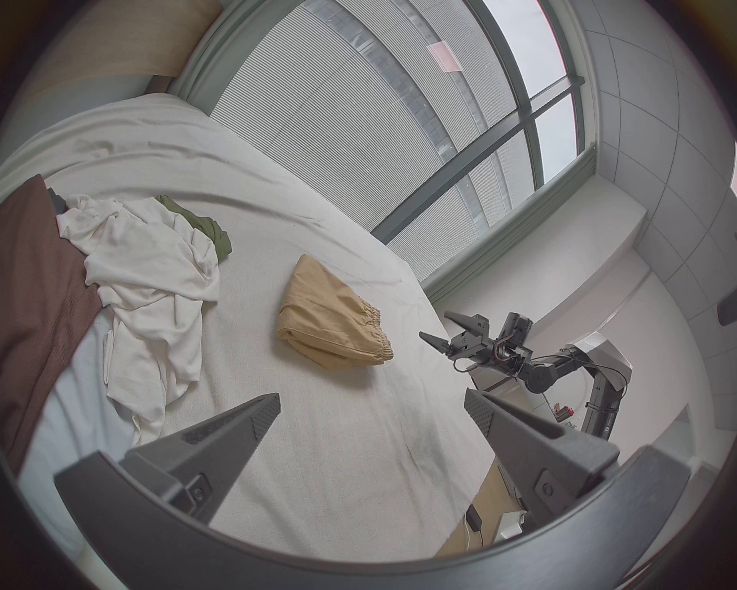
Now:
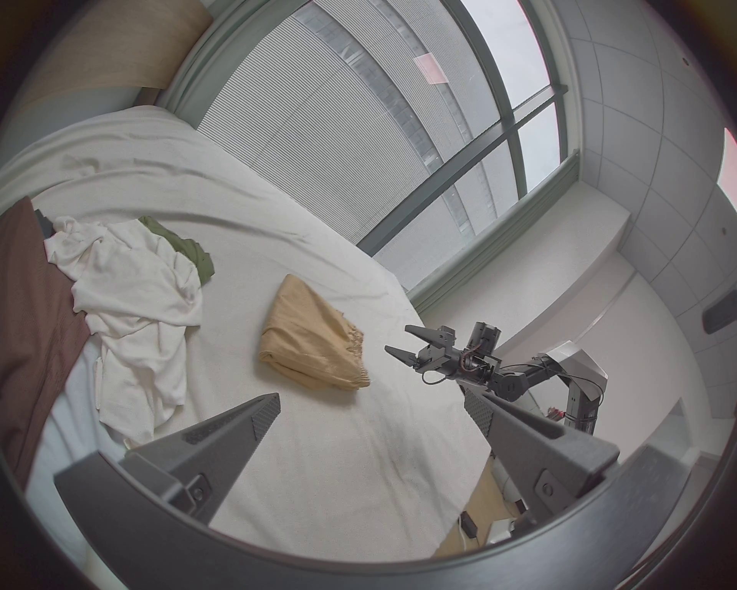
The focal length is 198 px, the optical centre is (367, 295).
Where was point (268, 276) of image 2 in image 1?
[284, 257]
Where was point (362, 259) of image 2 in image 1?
[376, 246]
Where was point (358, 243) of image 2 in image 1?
[372, 231]
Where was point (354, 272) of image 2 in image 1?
[368, 259]
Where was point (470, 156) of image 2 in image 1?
[485, 146]
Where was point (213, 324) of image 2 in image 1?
[230, 301]
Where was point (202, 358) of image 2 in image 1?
[219, 334]
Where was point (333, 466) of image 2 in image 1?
[349, 448]
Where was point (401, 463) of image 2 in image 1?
[415, 449]
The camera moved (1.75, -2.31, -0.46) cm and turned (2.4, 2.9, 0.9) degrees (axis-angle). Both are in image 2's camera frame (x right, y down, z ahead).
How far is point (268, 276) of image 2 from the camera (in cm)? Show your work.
Same point in image 1: (284, 257)
Lens distortion: too large to triangulate
Depth: about 44.0 cm
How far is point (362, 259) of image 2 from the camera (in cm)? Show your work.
Same point in image 1: (376, 246)
Lens distortion: small
Without the rotation = (376, 246) rotated by (-2.4, -2.9, -0.9) degrees = (365, 255)
Disparity in y = 255 - 259 = -4 px, too small to triangulate
Depth: about 123.6 cm
